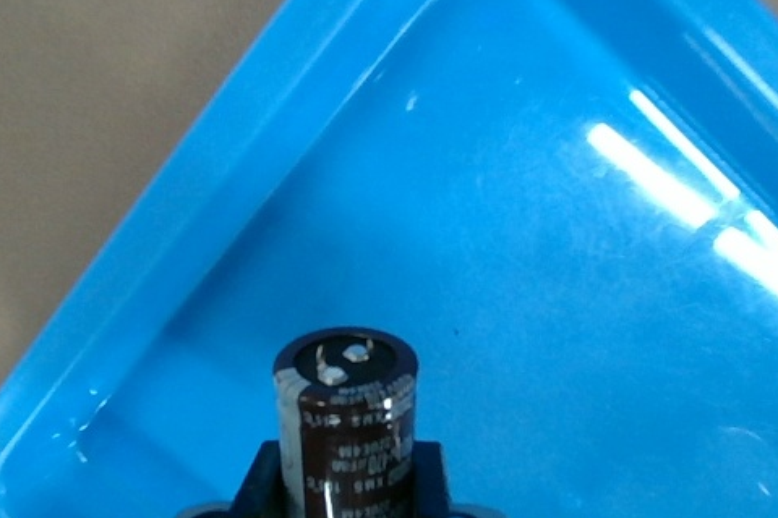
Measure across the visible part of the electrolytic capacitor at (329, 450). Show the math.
Actual span ≈ 2.8 cm
Edges: (281, 450), (412, 450)
Apparent span = 412 - 281 = 131 px
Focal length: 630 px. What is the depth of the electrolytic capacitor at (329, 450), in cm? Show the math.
Distance = focal length · actual span / apparent span = 630 · 2.8 / 131 = 13.5 cm
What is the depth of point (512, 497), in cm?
21.2
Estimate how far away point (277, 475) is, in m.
0.143
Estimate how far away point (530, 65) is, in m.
0.167
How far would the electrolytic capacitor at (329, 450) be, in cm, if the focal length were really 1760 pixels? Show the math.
Distance = focal length · actual span / apparent span = 1760 · 2.8 / 131 = 37.6 cm
